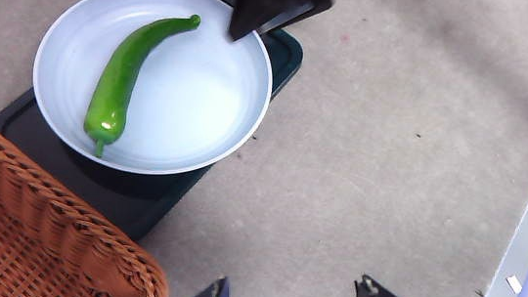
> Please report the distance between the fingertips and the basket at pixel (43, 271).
280 millimetres
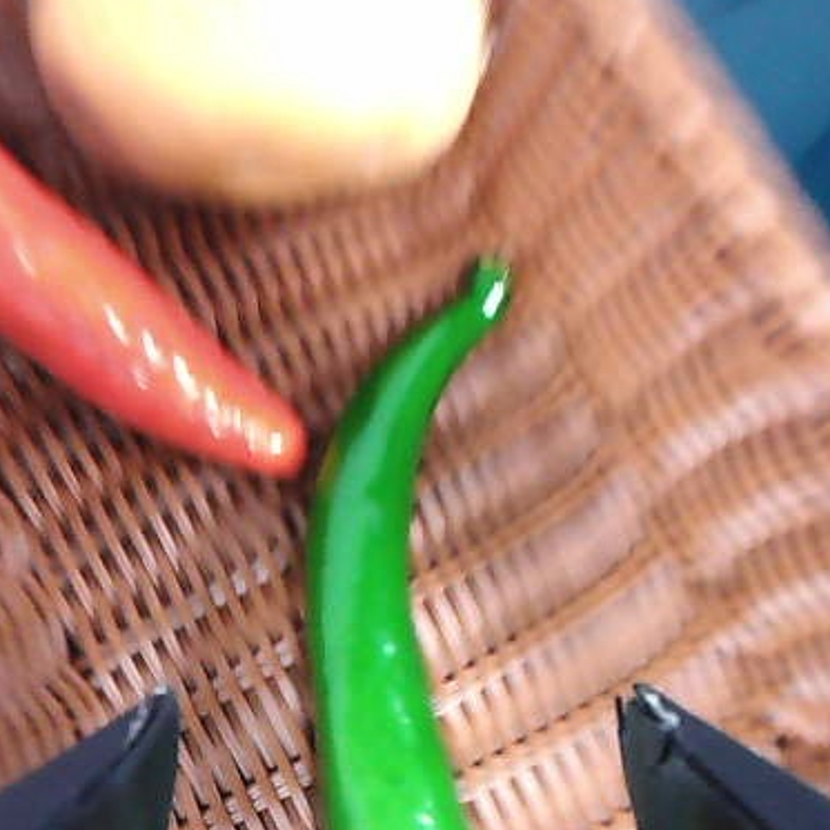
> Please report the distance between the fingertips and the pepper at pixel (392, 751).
69 millimetres
